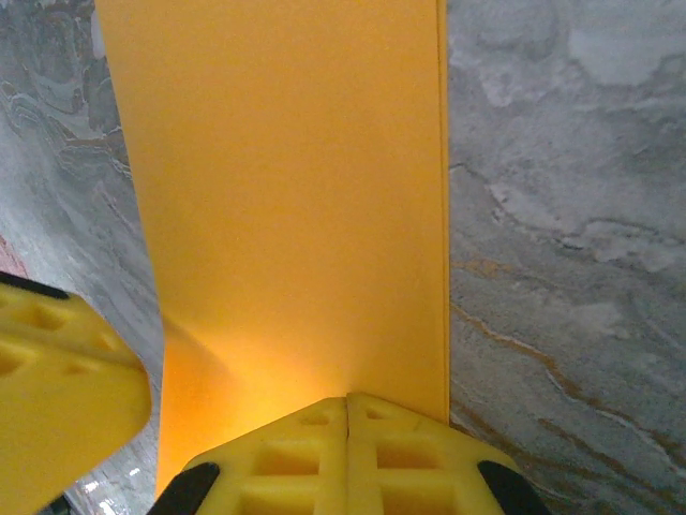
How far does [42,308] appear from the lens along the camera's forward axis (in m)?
0.103

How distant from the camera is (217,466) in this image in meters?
0.064

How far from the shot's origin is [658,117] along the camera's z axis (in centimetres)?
4.9

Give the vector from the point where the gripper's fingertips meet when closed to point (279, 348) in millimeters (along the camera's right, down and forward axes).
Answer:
(-17, -13, 11)

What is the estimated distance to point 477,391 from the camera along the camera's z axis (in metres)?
0.074

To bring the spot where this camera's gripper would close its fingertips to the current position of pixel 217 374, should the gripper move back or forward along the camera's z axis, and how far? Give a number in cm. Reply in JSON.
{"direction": "forward", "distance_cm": 3.2}

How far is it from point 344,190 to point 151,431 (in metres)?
0.150

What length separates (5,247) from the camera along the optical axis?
0.793 feet

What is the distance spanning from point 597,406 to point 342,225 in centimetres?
5.2

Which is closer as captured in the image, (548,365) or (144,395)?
(548,365)

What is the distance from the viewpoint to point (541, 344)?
6.5 cm

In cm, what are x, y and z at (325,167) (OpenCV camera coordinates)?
(-0.4, -1.8, 8.2)

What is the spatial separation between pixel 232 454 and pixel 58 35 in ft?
0.484

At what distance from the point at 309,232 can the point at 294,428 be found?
0.126 ft

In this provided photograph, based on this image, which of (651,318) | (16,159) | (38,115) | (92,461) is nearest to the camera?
(651,318)

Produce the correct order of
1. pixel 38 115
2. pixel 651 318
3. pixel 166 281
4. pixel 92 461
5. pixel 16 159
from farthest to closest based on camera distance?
pixel 16 159 → pixel 38 115 → pixel 166 281 → pixel 92 461 → pixel 651 318

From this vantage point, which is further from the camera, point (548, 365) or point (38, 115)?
point (38, 115)

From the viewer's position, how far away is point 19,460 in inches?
3.06

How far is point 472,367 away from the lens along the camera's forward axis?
73 millimetres

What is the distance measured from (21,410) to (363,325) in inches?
2.59

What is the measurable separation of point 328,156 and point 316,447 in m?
0.052

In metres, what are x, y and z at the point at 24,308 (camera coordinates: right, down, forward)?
(-0.077, 0.012, 0.099)

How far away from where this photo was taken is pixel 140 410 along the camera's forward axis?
0.096 metres

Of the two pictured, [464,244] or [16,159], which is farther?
[16,159]

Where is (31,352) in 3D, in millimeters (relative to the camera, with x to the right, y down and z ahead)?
(-66, 20, 87)

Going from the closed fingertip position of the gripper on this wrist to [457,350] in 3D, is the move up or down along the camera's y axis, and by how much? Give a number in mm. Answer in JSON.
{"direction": "up", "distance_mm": 19}

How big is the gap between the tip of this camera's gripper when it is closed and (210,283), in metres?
0.052
